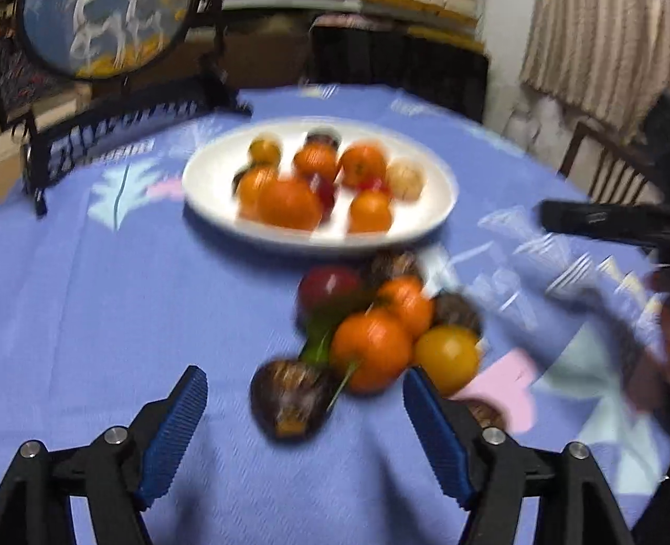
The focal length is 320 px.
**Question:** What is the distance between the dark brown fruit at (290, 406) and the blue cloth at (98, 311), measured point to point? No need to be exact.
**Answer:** Best guess: 0.16 metres.

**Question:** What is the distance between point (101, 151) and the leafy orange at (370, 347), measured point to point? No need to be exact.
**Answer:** Best guess: 0.49 metres.

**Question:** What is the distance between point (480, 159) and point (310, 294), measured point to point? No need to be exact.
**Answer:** Best guess: 0.41 metres.

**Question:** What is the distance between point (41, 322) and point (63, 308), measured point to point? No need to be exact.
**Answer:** Best guess: 0.02 metres.

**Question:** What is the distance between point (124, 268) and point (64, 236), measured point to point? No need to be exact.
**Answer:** Best guess: 0.12 metres.

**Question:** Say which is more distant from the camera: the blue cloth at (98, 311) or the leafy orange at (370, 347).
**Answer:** The blue cloth, it's more distant.

